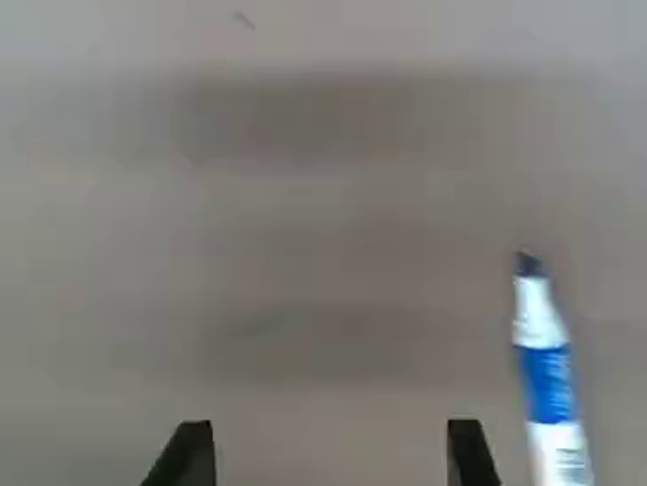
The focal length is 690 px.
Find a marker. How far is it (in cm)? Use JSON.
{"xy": [549, 386], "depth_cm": 24.3}
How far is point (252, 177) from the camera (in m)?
0.25
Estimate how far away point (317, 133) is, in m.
0.24
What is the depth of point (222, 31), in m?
0.24
